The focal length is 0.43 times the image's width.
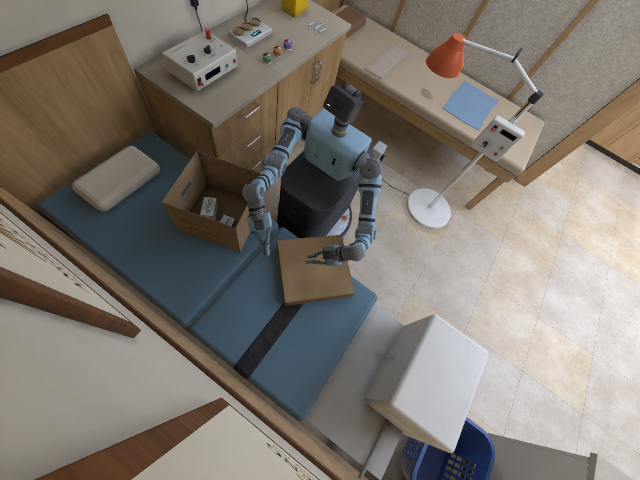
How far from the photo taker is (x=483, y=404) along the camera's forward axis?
1833 millimetres

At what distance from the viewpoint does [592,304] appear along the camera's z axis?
2296 millimetres

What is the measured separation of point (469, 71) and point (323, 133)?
1.800 meters

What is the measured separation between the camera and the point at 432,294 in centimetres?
209.6

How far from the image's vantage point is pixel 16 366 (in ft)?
0.525

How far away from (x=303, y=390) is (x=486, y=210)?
219.8cm

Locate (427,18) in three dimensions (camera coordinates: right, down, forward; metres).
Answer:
(0.827, -1.703, 2.244)

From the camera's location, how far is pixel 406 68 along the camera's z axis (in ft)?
7.293

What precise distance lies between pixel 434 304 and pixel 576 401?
43.19 inches

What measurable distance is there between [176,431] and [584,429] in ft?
8.828

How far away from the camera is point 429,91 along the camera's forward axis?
215.0cm

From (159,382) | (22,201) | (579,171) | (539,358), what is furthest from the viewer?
(579,171)

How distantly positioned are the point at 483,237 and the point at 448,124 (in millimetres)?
969

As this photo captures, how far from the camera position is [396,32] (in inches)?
95.96

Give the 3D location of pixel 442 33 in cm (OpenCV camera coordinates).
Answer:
(94.7, -159.7, 225.7)

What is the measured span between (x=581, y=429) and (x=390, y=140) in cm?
250.2

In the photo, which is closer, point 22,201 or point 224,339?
point 224,339

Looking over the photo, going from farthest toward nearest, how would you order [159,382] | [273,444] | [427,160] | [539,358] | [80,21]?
[427,160], [539,358], [80,21], [273,444], [159,382]

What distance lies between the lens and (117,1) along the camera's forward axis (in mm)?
1179

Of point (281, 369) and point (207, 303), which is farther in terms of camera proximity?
point (207, 303)

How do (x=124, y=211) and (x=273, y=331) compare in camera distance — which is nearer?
(x=273, y=331)

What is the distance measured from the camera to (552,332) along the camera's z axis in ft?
6.992

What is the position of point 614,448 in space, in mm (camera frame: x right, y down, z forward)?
(1873, 1326, 1855)
